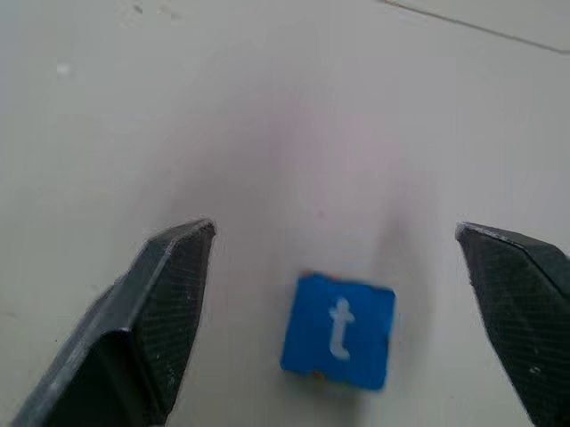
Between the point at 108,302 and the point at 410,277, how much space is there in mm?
102

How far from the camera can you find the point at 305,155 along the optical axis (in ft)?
0.494

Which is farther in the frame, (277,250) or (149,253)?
(277,250)

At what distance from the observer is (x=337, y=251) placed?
0.131 m

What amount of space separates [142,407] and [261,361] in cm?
5.0

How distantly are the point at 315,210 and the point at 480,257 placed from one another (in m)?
0.063

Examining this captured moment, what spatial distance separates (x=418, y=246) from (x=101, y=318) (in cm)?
11.2

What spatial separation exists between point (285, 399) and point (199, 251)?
0.177ft

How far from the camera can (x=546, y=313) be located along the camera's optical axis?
6.5cm

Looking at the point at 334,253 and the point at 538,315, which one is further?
the point at 334,253

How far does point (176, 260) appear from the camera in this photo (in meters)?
0.074

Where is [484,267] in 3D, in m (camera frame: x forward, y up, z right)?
(0.087, -0.014, 0.051)

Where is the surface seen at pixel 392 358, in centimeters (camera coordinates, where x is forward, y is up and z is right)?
(11.3, -4.7, 3.6)

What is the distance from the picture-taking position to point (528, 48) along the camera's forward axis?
0.664ft

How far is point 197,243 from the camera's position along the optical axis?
0.089m

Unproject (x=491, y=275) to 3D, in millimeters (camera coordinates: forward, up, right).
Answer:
(84, -15, 51)

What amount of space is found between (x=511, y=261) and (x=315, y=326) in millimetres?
57

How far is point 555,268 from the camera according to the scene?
0.067 meters

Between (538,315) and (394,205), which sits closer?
(538,315)

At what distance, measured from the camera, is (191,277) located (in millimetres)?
82

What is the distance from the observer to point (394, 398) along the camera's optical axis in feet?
0.353
